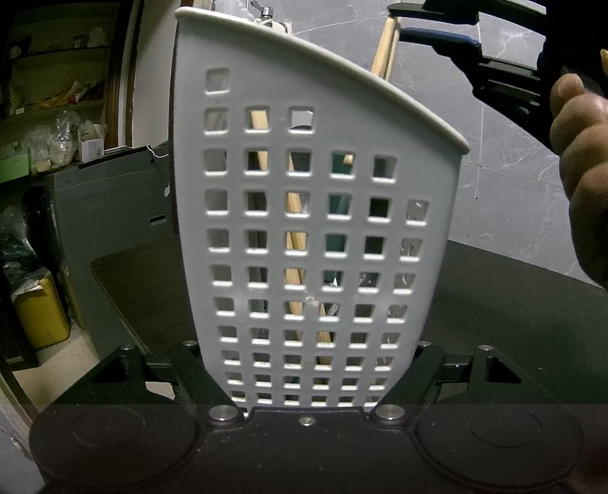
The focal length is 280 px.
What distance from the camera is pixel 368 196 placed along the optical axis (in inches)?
2.59

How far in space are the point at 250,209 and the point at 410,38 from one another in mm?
175

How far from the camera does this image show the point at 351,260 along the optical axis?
0.242 feet

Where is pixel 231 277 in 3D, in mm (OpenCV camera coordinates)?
(-22, 4, 76)

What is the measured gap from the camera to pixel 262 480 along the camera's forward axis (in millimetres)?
40

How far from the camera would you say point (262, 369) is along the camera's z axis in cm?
9.1

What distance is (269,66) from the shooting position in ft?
0.170

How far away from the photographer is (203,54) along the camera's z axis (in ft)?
0.162

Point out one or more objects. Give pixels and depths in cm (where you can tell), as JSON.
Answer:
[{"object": "yellow container", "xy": [38, 311]}, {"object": "white perforated utensil holder", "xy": [315, 189], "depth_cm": 6.5}, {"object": "dark table", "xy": [494, 304], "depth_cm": 27.1}, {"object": "grey cabinet", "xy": [113, 212], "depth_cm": 83.2}]

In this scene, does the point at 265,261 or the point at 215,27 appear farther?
the point at 265,261

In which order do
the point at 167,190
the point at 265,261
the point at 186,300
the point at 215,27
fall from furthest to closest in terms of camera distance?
the point at 167,190 > the point at 186,300 > the point at 265,261 > the point at 215,27

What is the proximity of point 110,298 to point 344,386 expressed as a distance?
26.8 cm

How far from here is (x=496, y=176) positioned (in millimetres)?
399

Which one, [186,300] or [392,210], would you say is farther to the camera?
[186,300]

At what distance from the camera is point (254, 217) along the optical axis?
68 mm

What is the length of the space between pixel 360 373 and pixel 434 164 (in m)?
0.069

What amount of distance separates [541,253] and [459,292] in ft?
0.833

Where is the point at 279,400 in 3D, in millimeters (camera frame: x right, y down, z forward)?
(-12, 51, 97)
